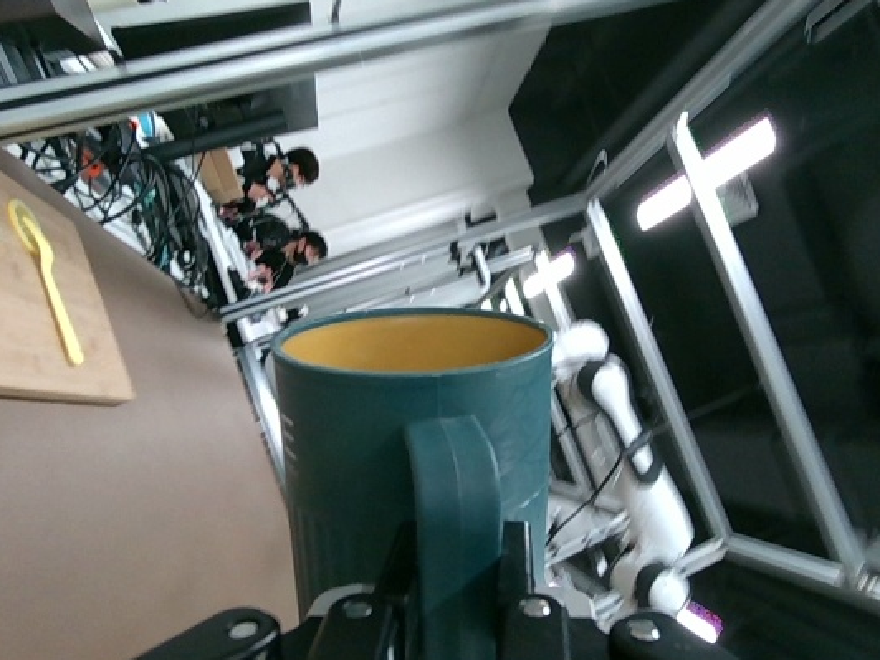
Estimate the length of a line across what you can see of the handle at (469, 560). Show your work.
Real span ≈ 1.6 cm
Opposite edges: (419, 564), (499, 559)
Span in pixels = √((499 − 419)² + (564 − 559)²) = 80 px
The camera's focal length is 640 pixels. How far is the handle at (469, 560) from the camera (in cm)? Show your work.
Depth = focal length × real span / span in pixels = 640 × 1.6 / 80 = 12.8 cm
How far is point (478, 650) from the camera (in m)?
0.13
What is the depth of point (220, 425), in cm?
129.6
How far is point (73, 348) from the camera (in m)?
0.64
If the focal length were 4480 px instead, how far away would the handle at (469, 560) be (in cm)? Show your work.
Depth = focal length × real span / span in pixels = 4480 × 1.6 / 80 = 89.6 cm
